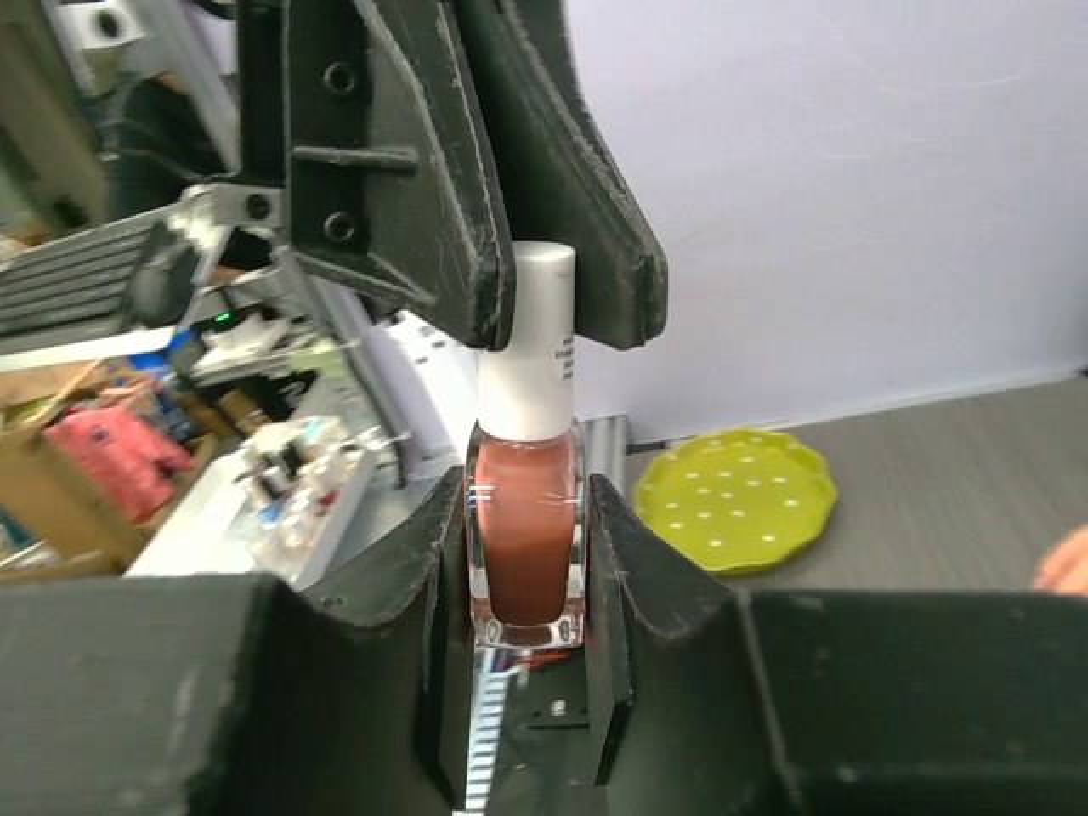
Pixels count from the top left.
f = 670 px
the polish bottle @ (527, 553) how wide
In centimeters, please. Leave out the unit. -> 1.8
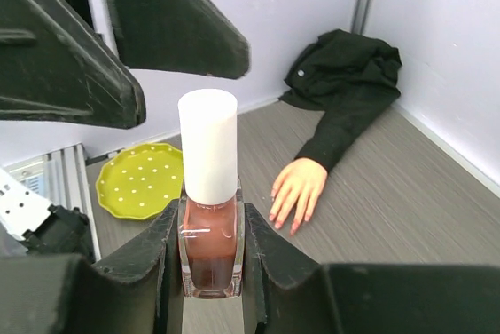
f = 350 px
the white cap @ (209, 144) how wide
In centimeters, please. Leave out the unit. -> 1.5
